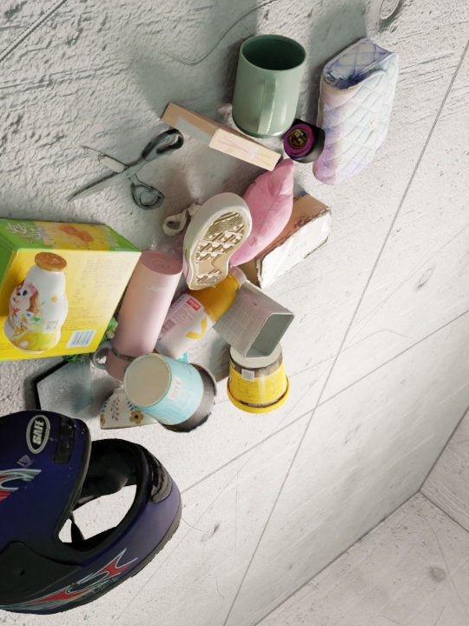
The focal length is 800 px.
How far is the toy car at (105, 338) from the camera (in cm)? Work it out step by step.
Opposite edges: (65, 361), (117, 320)
True size parallel to the image plane ≈ 9.0 cm
Size in pixels = √((117 − 65)² + (361 − 320)²) = 66 px
Depth = focal length × true size ÷ size in pixels = 800 × 9.0 ÷ 66 = 109.1 cm
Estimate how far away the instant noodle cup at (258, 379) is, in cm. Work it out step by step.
Opposite edges: (278, 345), (278, 407)
True size parallel to the image plane ≈ 11.6 cm
Size in pixels = 407 − 345 = 62 px
Depth = focal length × true size ÷ size in pixels = 800 × 11.6 ÷ 62 = 149.7 cm
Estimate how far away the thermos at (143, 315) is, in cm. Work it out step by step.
Opposite edges: (170, 254), (111, 378)
True size parallel to the image plane ≈ 19.6 cm
Size in pixels = √((170 − 111)² + (378 − 254)²) = 137 px
Depth = focal length × true size ÷ size in pixels = 800 × 19.6 ÷ 137 = 114.5 cm
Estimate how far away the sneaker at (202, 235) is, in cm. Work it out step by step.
Opposite edges: (165, 233), (244, 201)
True size parallel to the image plane ≈ 11.8 cm
Size in pixels = √((244 − 165)² + (233 − 201)²) = 85 px
Depth = focal length × true size ÷ size in pixels = 800 × 11.8 ÷ 85 = 111.1 cm
